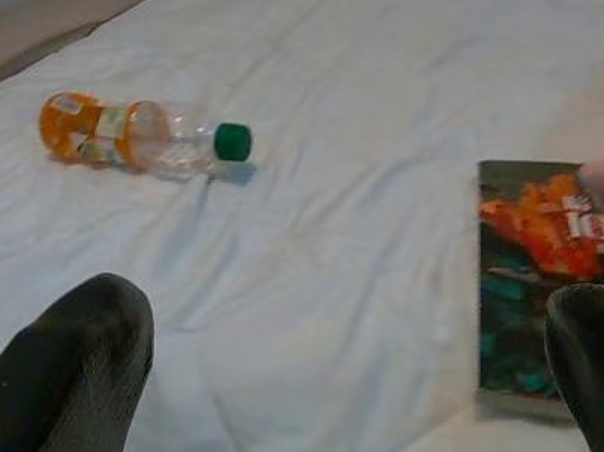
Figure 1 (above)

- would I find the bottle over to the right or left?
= left
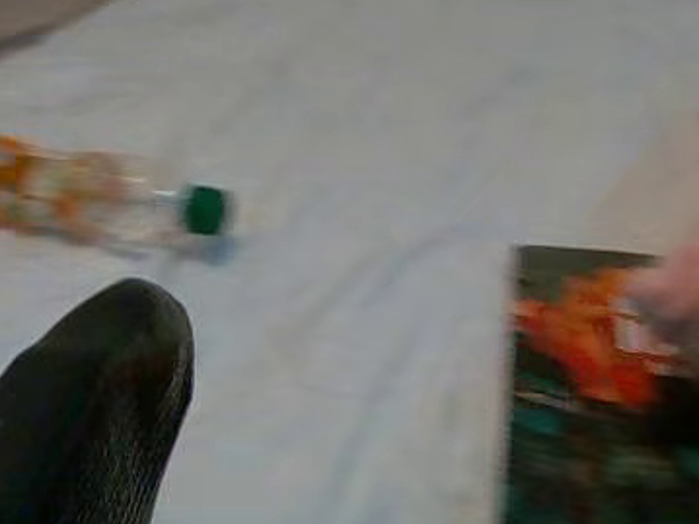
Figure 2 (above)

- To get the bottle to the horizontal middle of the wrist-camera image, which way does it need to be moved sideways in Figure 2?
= right
